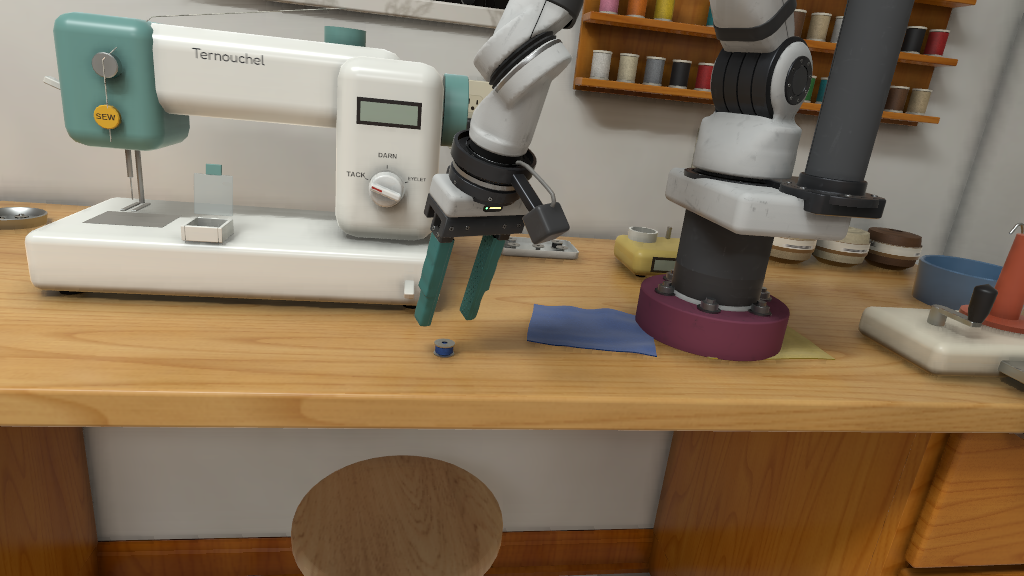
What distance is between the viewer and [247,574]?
4.167 feet

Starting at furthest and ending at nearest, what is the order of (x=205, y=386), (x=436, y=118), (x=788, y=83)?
(x=436, y=118) → (x=788, y=83) → (x=205, y=386)

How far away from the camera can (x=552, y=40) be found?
433mm

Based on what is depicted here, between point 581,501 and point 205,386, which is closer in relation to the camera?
point 205,386

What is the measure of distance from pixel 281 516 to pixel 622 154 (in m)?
0.989

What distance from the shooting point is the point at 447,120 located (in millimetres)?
699

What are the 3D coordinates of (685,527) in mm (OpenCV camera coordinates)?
(355, 491, 1252)

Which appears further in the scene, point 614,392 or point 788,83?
point 788,83

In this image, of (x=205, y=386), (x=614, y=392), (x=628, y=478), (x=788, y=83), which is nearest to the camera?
(x=205, y=386)

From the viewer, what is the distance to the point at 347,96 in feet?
2.119

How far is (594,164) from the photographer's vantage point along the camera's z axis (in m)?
1.110

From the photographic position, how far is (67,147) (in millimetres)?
973

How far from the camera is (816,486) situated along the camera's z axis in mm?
870

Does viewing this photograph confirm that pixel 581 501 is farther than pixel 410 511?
Yes

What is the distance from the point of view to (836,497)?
0.830 metres

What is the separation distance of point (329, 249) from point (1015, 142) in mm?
1256

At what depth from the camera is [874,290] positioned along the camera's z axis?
997mm

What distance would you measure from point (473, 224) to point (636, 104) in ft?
2.252

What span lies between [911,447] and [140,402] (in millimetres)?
799

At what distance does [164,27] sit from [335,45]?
169mm

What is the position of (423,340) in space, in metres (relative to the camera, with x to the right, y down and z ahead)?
(-0.091, 0.054, 0.628)

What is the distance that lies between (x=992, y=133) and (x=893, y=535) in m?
0.889

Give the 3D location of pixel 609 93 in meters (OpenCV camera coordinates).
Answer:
(0.171, -0.341, 1.073)
